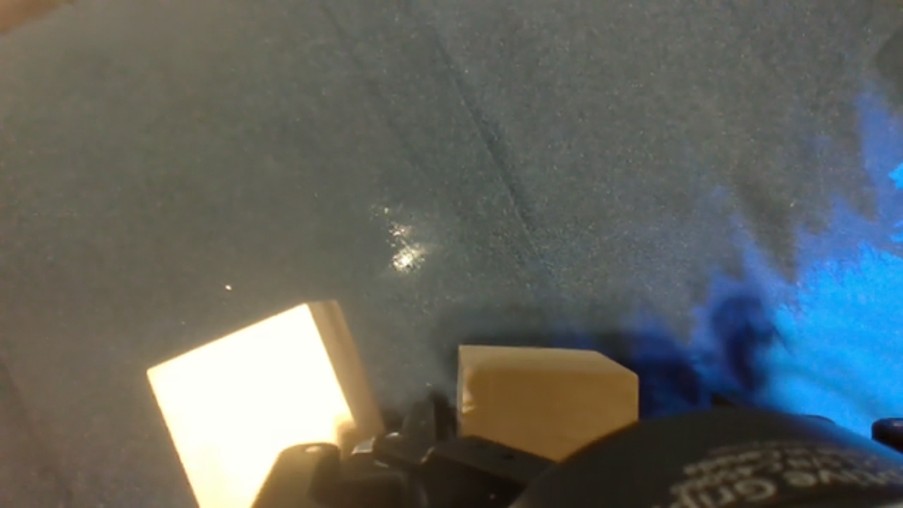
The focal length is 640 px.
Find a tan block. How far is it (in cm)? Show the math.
Location: (546, 400)
Edge pixels: (459, 399), (637, 409)
Span in pixels = sqrt((637 - 459)^2 + (409 - 399)^2) = 178 px
Real span ≈ 6.0 cm
Depth = focal length * real span / span in pixels = 640 * 6.0 / 178 = 21.6 cm
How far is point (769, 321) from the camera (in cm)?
28.0
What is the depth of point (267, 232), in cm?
27.4
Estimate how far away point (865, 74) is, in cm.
28.8
